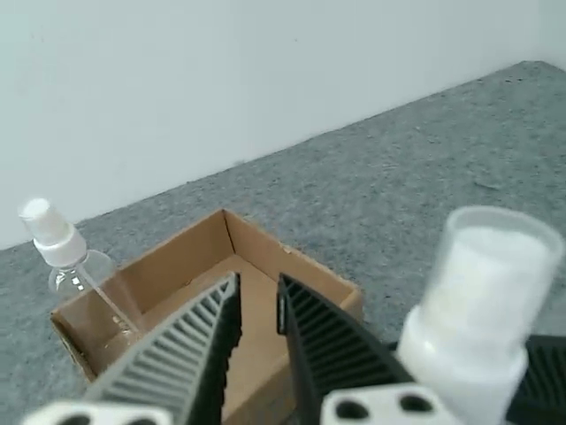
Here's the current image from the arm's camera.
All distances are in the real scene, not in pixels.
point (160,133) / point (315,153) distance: 203 millimeters
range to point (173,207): 501 millimeters
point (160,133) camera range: 505 millimeters
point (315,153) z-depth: 539 millimeters
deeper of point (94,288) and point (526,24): point (526,24)
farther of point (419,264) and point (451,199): point (451,199)
